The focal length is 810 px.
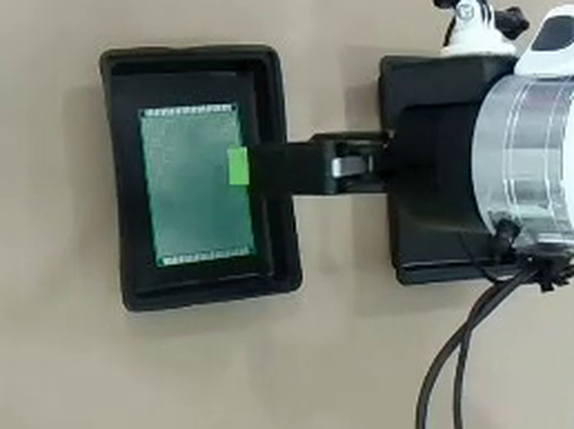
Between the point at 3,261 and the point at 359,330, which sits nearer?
the point at 3,261

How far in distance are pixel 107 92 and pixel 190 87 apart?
0.08m

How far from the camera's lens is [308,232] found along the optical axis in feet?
2.12

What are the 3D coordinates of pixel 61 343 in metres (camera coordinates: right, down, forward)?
(-0.166, 0.093, 0.567)

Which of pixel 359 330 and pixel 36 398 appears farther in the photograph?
pixel 359 330

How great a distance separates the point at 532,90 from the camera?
35.2cm

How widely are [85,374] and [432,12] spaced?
1.423 feet

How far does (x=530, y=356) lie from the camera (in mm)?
729

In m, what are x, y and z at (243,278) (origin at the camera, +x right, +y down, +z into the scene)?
(-0.033, 0.050, 0.617)

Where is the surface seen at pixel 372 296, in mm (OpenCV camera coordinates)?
(72, 68, 667)

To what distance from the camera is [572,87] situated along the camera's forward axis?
0.33m

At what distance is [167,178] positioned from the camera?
1.979 ft

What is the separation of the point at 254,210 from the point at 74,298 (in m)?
0.16

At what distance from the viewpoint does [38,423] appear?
55.7 centimetres

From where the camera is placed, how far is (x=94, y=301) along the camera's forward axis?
0.58 metres

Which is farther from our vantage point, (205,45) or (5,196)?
(205,45)

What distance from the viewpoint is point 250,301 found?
2.052ft

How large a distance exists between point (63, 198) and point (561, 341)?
0.48 meters

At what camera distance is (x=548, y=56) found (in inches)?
14.78

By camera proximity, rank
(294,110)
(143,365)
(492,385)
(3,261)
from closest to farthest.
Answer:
(3,261)
(143,365)
(294,110)
(492,385)

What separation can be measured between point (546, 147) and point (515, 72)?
6.0 centimetres

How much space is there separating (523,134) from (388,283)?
0.34 m

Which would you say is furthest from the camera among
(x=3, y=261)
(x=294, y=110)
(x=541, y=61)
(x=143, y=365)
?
(x=294, y=110)
